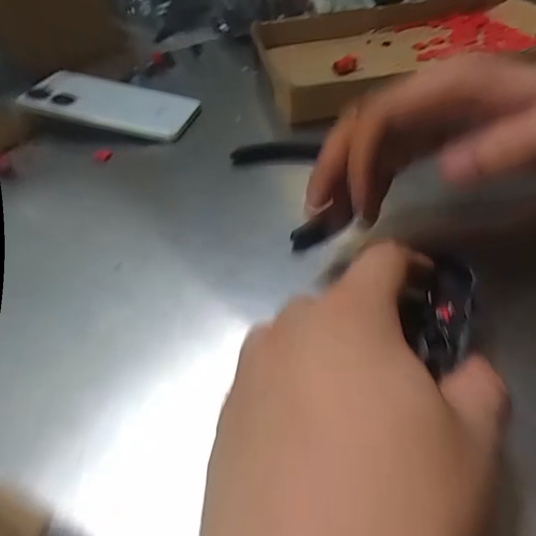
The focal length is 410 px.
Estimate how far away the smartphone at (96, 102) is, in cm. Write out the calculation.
Edges: (29, 88), (190, 123)
Actual span across the line of sight ≈ 16.2 cm
Span in the image = √((190 - 29)² + (123 - 88)²) = 165 px
Depth = focal length × actual span / span in the image = 410 × 16.2 / 165 = 40.3 cm
